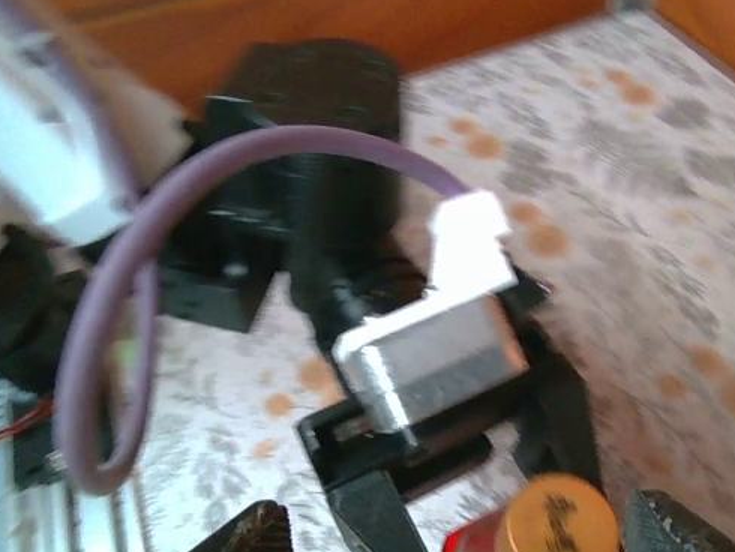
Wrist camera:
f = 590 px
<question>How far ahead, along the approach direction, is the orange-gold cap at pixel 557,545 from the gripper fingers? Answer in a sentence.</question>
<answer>Measured along the approach axis, the fingertips are short of the orange-gold cap at pixel 557,545 by 0.03 m.</answer>
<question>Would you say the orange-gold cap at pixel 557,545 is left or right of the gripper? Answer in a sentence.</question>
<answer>The orange-gold cap at pixel 557,545 is positioned to the gripper's right.</answer>
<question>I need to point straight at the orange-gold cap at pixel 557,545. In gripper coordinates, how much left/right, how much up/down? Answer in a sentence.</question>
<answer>The sideways and vertical offset from the gripper's axis to the orange-gold cap at pixel 557,545 is 0.02 m right and 0.04 m down.</answer>
